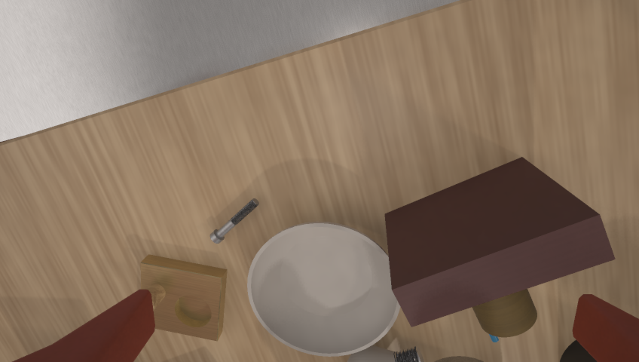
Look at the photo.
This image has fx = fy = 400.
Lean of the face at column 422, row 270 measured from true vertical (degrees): 0 deg
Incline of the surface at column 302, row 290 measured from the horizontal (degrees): 0 deg
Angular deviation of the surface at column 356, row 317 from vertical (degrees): 54 deg
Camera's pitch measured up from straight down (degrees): 20 deg
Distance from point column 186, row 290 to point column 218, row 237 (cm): 5 cm
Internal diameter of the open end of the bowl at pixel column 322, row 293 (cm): 10 cm
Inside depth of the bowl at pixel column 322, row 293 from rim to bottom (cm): 2 cm
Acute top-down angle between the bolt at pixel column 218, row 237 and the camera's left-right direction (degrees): 43 deg
